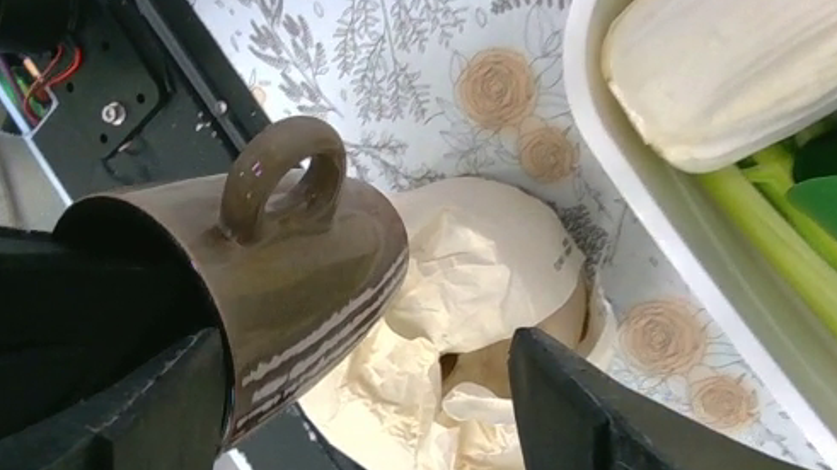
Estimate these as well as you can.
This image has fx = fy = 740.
Q1. Relative to my fingertips, how far to the side is the mug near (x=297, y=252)? (Unit: cm) Positive means right.
A1. -1.6

Q2. What's the forward offset of the mug from the fingertips along the tool axis? (Unit: cm)
A2. 2.5

